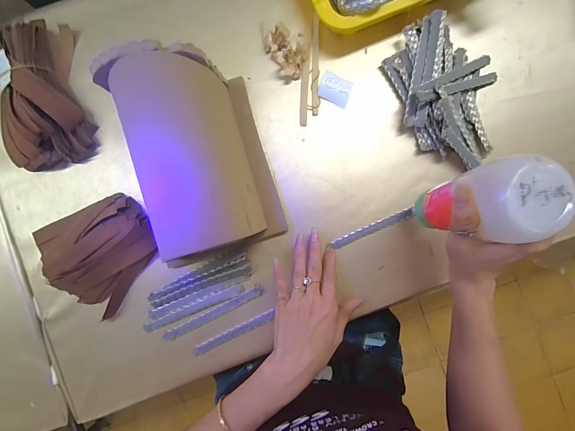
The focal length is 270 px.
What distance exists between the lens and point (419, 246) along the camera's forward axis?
1.158ft

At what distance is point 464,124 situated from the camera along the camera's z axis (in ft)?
1.126

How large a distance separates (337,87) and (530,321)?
124.0 centimetres

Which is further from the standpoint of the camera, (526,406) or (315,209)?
(526,406)

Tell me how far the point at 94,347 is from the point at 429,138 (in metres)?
0.508

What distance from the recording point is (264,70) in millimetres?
361

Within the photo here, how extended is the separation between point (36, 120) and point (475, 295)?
0.514 metres

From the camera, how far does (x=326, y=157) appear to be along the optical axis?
0.358m

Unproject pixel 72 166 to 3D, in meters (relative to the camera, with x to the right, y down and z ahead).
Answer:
(-0.272, -0.062, 0.346)

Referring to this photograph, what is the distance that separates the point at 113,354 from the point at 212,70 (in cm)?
37.0

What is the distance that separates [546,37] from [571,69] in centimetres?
5.2

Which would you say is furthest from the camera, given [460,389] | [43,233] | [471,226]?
[43,233]

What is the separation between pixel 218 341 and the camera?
343 mm

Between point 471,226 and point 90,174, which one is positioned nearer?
point 471,226

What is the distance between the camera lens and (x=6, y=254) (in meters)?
0.347

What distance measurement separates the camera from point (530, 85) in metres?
0.355

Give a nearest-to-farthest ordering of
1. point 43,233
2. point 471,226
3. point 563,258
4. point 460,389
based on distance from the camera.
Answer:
point 471,226, point 460,389, point 43,233, point 563,258

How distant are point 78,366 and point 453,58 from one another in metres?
0.622

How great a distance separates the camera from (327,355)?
1.001 ft

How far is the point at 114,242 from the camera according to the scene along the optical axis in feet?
1.048

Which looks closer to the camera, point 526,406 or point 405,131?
point 405,131

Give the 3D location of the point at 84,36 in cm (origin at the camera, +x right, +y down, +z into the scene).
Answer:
(-25.6, -22.7, 34.5)

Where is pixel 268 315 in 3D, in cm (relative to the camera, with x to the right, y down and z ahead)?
(-2.4, 12.9, 35.0)
